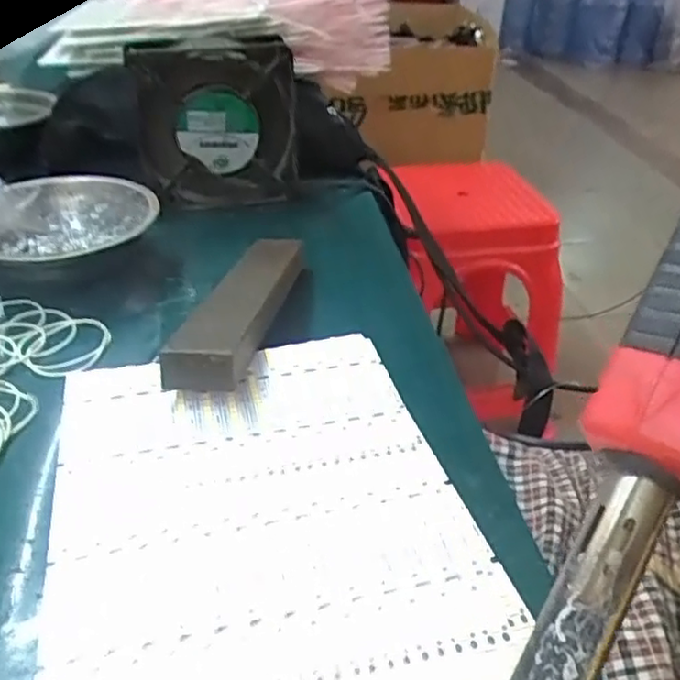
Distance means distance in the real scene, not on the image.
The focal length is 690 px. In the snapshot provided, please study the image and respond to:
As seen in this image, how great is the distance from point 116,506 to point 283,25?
654 mm

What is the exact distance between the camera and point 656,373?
14.4 centimetres

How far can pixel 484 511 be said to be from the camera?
0.972ft

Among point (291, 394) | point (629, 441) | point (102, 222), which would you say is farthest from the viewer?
point (102, 222)

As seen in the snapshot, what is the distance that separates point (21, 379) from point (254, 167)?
249 millimetres

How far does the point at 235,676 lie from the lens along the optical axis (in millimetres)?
201

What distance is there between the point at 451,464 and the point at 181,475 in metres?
0.123

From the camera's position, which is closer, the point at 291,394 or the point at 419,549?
the point at 419,549

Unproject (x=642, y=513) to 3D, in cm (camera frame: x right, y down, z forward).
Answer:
(6.3, 3.6, 14.2)

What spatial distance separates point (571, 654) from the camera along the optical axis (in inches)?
5.30

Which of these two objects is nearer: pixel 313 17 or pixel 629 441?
pixel 629 441

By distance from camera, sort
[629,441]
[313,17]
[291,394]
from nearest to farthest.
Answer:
[629,441] < [291,394] < [313,17]

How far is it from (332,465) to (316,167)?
0.349 meters

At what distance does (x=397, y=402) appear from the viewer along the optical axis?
30.6 cm

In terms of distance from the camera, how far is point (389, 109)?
5.172ft

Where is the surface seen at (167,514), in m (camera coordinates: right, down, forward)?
(-0.063, 0.064, 0.250)

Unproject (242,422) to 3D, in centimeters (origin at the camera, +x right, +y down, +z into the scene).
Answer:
(-4.1, 3.5, 29.1)

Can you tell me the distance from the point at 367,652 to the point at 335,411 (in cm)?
11.2

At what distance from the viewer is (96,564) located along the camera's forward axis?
0.763 ft

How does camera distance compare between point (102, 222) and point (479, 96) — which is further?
point (479, 96)

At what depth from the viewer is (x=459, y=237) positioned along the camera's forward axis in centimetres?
109.8

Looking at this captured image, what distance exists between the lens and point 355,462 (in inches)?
10.80

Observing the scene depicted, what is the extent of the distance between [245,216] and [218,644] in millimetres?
372
